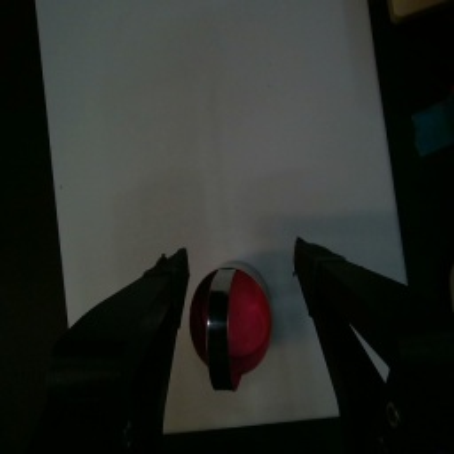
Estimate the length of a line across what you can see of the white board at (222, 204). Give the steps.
True size ≈ 24.3 cm
Edge pixels: (59, 222), (393, 187)
Size in the image = √((393 − 59)² + (222 − 187)²) = 336 px
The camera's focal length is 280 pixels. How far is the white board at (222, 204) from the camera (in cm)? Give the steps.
Depth = focal length × true size ÷ size in the image = 280 × 24.3 ÷ 336 = 20.2 cm
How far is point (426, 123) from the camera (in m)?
0.174
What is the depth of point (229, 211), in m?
0.195
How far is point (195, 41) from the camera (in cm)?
20.0
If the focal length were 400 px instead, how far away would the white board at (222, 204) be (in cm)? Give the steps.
Depth = focal length × true size ÷ size in the image = 400 × 24.3 ÷ 336 = 28.9 cm
